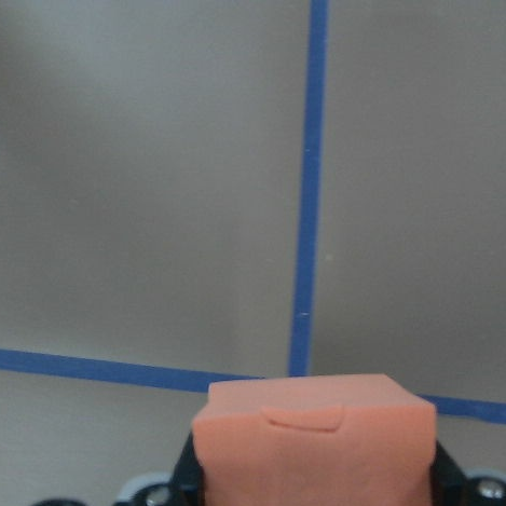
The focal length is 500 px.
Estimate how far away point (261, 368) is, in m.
0.24
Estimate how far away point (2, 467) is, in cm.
23.9
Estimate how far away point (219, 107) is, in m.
0.27
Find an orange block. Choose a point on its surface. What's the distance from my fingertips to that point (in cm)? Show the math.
Where the fingertips would meet: at (306, 441), depth ≈ 16.0 cm
Orange block: at (320, 447), depth ≈ 12.2 cm
Forward = object depth − fingertip depth = 12.2 − 16.0 = -3.8 cm
Right of the fingertips ≈ 0.1 cm
Down from the fingertips ≈ -1.3 cm
Distance = √(forward² + right² + down²) = √((-3.8)² + 0.1² + (-1.3)²) = 4.0 cm
